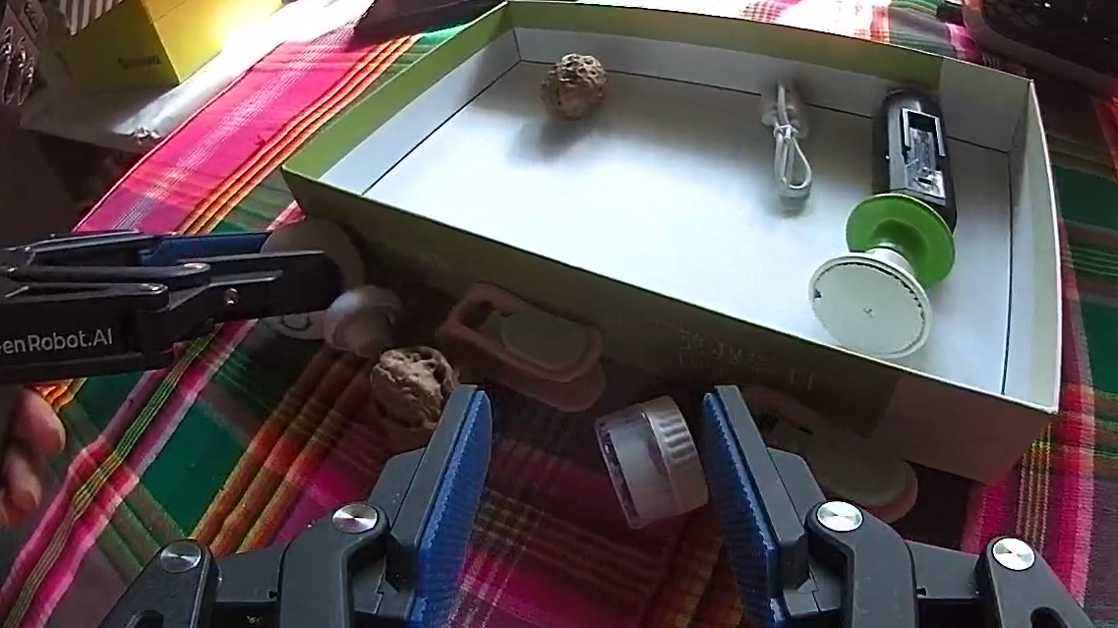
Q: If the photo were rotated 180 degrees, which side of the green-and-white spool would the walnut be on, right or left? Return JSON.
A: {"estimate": "right"}
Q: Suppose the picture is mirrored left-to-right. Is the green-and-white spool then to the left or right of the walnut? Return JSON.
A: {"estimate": "left"}
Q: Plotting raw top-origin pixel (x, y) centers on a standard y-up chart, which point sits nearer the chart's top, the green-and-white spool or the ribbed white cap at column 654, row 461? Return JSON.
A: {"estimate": "the ribbed white cap"}
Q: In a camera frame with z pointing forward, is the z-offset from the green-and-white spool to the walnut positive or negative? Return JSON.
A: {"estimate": "positive"}
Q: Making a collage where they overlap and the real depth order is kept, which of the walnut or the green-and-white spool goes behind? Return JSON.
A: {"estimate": "the walnut"}
